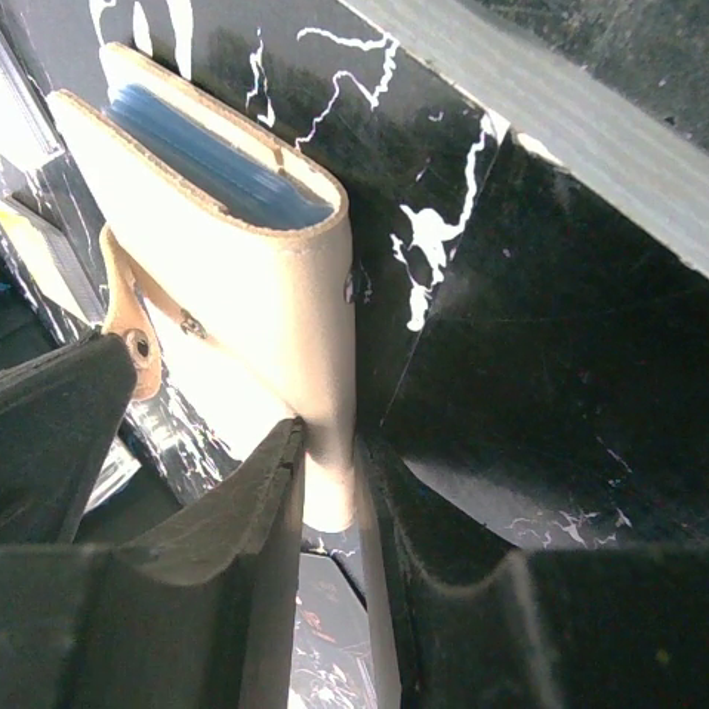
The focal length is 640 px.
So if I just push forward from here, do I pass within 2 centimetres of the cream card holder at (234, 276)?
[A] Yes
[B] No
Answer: B
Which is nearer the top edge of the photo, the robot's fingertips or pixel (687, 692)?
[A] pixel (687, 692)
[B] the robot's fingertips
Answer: B
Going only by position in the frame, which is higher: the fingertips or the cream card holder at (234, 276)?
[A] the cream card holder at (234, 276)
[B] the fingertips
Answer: A
